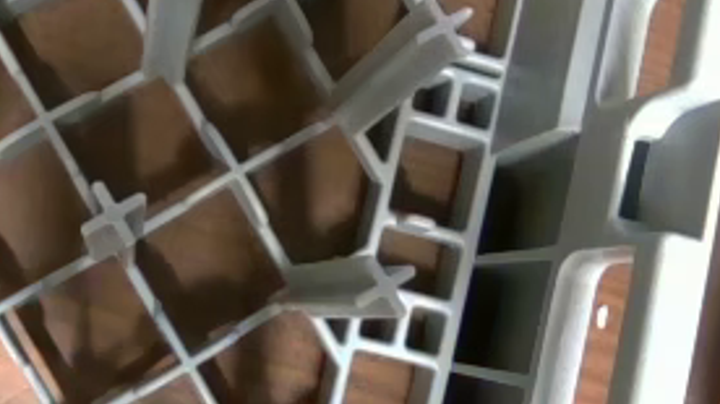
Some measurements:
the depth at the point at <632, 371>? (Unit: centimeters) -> From the viewpoint of this photo, the point at <632, 371> is 17.0 centimetres away.
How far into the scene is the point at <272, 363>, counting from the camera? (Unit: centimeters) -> The range from the camera to the point at <272, 363> is 24.7 centimetres.
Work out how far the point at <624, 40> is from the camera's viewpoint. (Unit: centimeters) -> The point at <624, 40> has a depth from the camera of 21.9 centimetres.
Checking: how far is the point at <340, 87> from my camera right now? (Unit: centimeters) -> The point at <340, 87> lies at roughly 23.7 centimetres from the camera.
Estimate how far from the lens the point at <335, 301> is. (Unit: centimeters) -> In camera coordinates, the point at <335, 301> has a depth of 17.8 centimetres.
